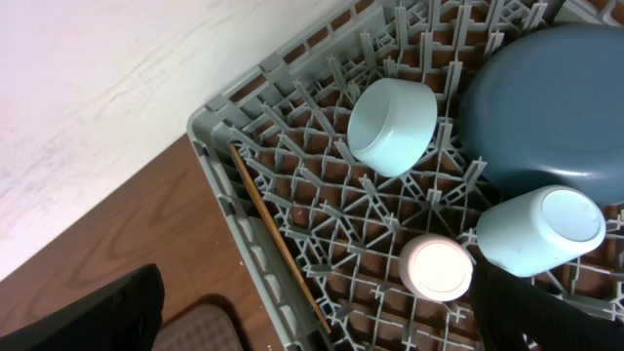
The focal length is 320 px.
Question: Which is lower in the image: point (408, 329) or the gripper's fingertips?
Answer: In the image, point (408, 329) appears lower than the gripper's fingertips.

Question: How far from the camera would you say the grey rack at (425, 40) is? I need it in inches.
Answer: That's 15.0 in.

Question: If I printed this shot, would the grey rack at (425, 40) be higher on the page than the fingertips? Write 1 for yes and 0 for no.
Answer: 1.

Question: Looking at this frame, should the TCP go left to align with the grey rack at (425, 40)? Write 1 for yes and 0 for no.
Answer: 0

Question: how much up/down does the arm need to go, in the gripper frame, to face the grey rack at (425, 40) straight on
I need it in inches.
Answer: Go 2.4 in up.

